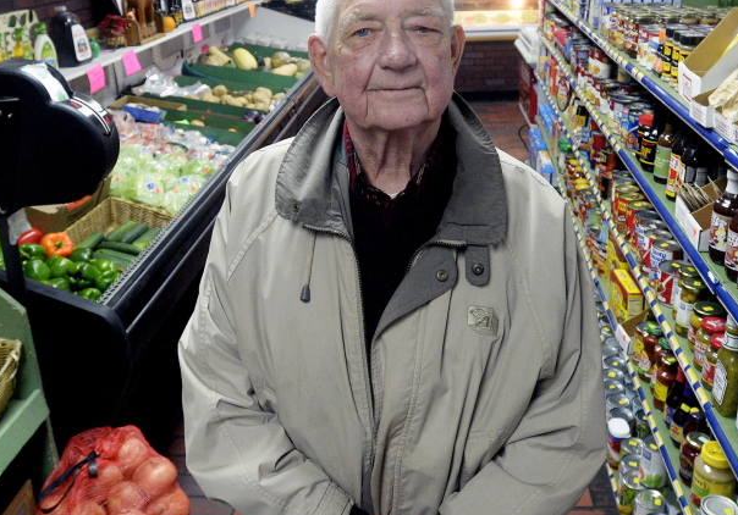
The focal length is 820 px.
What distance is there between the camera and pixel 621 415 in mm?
3766

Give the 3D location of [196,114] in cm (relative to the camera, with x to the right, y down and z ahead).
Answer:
(-117, -97, 548)

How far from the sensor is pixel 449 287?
63.1 inches

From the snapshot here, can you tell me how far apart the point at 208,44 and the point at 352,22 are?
6.36 meters

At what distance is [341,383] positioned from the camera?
1654 mm

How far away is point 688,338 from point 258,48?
583cm

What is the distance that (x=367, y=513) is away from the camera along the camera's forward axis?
5.75 ft

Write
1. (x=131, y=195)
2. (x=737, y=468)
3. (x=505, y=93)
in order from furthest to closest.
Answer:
(x=505, y=93), (x=131, y=195), (x=737, y=468)

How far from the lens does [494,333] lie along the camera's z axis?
1.62 meters

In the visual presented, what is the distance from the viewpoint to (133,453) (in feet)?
8.37

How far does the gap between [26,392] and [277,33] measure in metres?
6.45

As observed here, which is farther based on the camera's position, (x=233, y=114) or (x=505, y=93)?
(x=505, y=93)

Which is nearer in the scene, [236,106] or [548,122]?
[236,106]

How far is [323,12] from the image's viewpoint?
1689 millimetres

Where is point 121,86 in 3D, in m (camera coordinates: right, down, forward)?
(-1.79, -1.24, 5.83)

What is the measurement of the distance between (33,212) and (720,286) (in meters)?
2.83

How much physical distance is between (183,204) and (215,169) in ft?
1.98

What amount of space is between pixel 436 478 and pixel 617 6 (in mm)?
3356

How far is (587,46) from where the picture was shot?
5.35 m

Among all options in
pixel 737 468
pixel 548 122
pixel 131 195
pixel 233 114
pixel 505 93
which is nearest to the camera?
pixel 737 468

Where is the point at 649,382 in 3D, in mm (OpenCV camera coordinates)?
(1163, 519, 3426)

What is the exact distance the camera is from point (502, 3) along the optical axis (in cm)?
1087

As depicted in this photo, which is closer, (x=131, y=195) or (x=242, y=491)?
(x=242, y=491)
